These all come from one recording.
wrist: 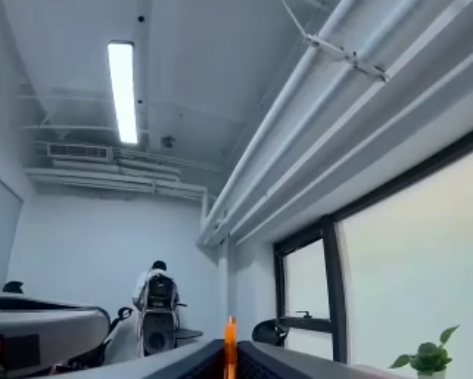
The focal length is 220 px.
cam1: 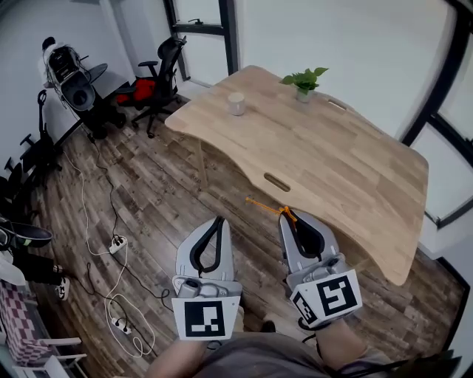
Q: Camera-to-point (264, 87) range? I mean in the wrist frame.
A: Approximately 2.30m
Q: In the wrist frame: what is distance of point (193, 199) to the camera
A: Approximately 3.55m
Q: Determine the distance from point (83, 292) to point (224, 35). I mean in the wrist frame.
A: Approximately 3.33m
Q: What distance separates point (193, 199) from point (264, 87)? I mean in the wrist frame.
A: Approximately 2.00m
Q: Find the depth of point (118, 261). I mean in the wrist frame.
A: Approximately 2.75m
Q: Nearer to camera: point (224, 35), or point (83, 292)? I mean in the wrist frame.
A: Point (224, 35)
